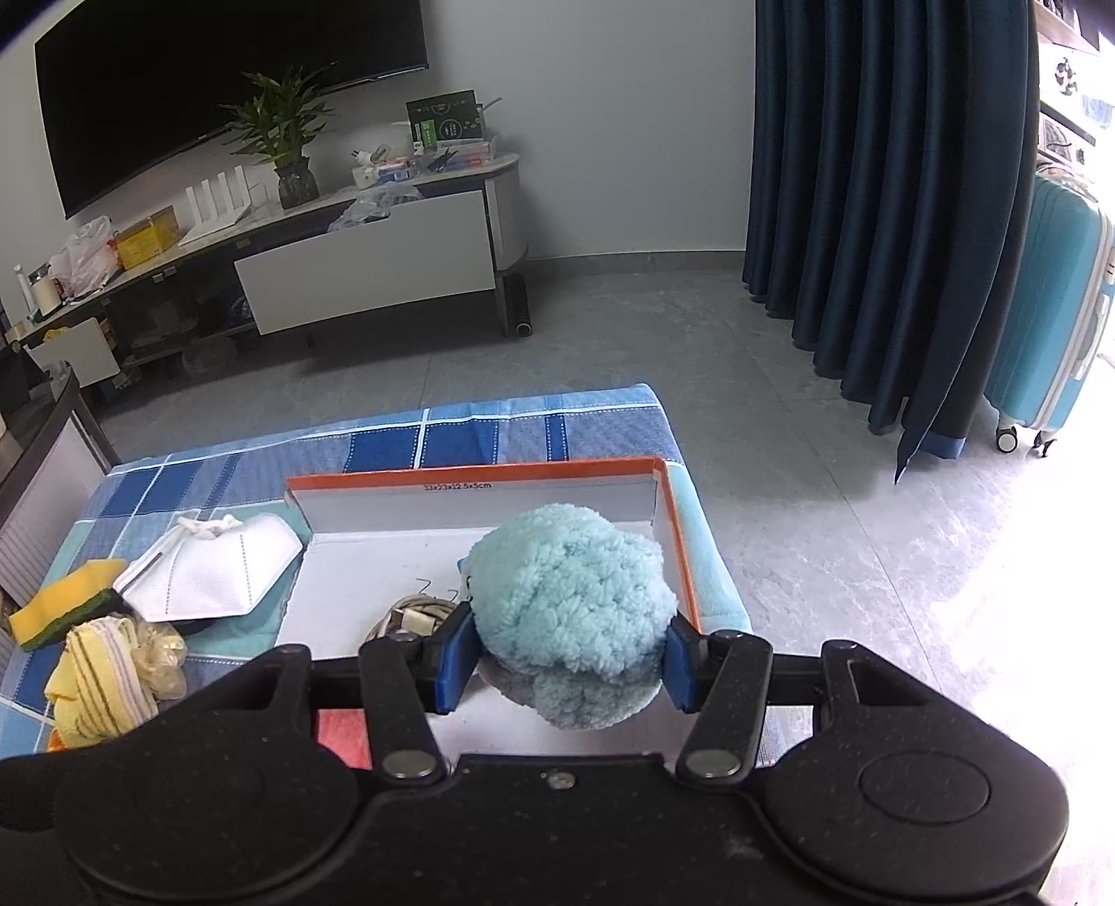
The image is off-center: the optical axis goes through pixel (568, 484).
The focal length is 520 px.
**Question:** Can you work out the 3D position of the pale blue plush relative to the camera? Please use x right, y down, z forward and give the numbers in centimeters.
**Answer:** (0.3, 2.4, 10.7)

